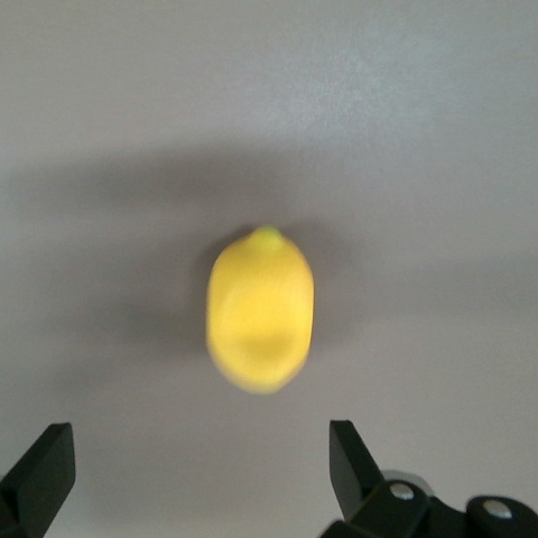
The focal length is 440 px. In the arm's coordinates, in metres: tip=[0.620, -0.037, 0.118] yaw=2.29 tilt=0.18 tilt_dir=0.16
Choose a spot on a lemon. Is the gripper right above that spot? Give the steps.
Lemon: at (261, 288)
Spot straight below the gripper: (221, 350)
Gap right in the image ≈ 0.020 m
Gap up in the image ≈ 0.034 m
Image right, in the arm's axes = (cos(yaw), sin(yaw)) = (cos(2.29), sin(2.29)) = (-0.659, 0.752)
Image up, in the arm's axes = (-sin(yaw), cos(yaw)) = (-0.752, -0.659)
Move = gap right · image right + gap up · image up = 0.020 · (-0.659, 0.752) + 0.034 · (-0.752, -0.659) = (-0.039, -0.007) m
Target = tip + move = (0.620, -0.037) + (-0.039, -0.007) = (0.581, -0.044) m
Distance to move = √((-0.039)² + (-0.007)²) = 0.040 m
Lined up (within 0.02 m)? 0.040 ≥ 0.02, so no
